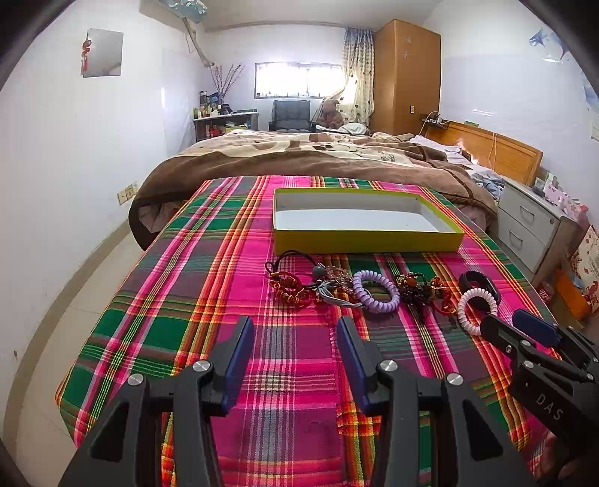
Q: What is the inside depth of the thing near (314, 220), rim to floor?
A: about 3 cm
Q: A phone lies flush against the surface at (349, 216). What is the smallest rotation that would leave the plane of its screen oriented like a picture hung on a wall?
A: about 89 deg
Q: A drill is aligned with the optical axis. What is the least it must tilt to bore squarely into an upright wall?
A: about 33 deg
